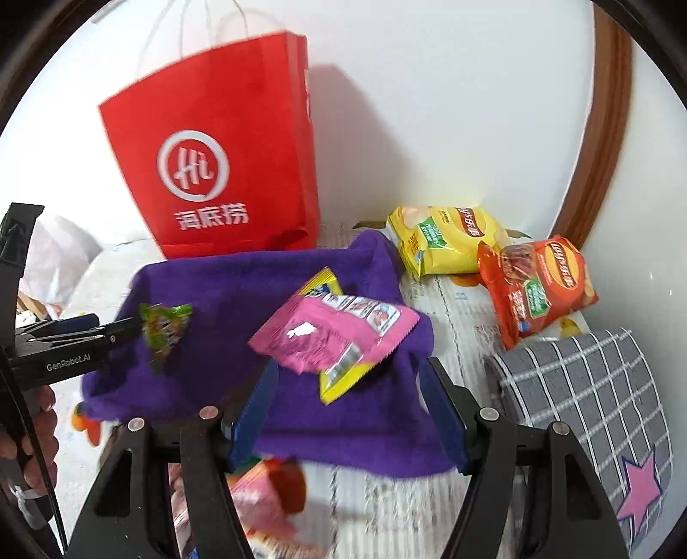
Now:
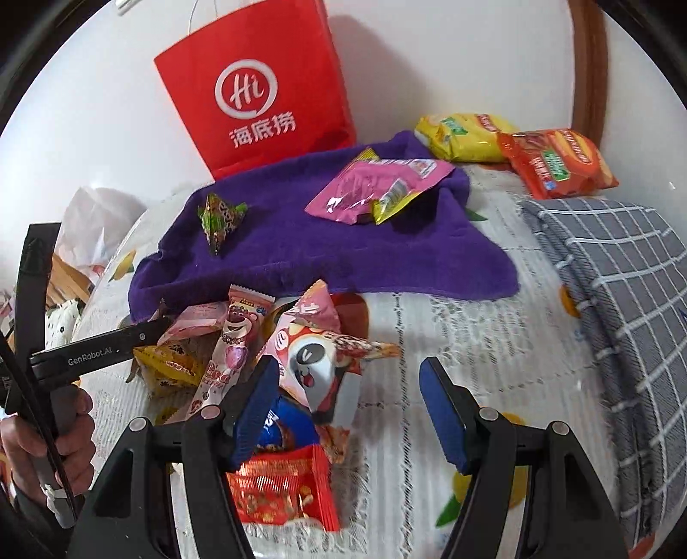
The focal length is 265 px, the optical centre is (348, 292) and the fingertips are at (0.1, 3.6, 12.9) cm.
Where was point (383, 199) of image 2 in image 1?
[330, 373]
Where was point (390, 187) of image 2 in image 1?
[339, 357]
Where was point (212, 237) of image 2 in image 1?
[155, 354]
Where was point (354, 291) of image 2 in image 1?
[295, 459]
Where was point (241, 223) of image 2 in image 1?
[185, 333]
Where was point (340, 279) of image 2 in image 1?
[281, 448]
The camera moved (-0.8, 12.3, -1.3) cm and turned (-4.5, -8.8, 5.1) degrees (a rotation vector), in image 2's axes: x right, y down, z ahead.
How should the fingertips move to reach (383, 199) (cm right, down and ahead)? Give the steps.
Same point in image 1: (330, 373)
Lens distortion: small
With the camera's turn undone = (330, 373) rotated by (4.5, 8.8, -5.1) degrees = (377, 350)
Shift in y = 350 - 199 = 151 px
Pixels from centre = 350 - 292 = 58 px
Depth = (focal length × move down - pixels from centre × move ahead) / shift = (265 × 12.3 - 58 × (-1.3)) / 151 = (3259.5 - (-75.4)) / 151 = 3334.9 / 151 = 22.1 cm
Right of the camera ≈ 3.1 cm
Down from the camera ≈ -8.2 cm
Offset = (right, down, depth) - fingertips = (3.1, -8.2, 22.1) - (0.1, 3.6, 12.9) = (3.0, -11.8, 9.2) cm
Between the fingers? no
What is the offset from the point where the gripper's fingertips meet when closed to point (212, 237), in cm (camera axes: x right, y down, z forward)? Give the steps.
Same point in image 1: (155, 354)
Lens distortion: too large to triangulate
Depth ≈ 25.9 cm
Right of the camera ≈ -14.9 cm
Down from the camera ≈ -6.1 cm
Offset = (right, down, depth) - fingertips = (-14.9, -6.1, 25.9) - (0.1, 3.6, 12.9) = (-15.0, -9.7, 13.0) cm
Between the fingers? no
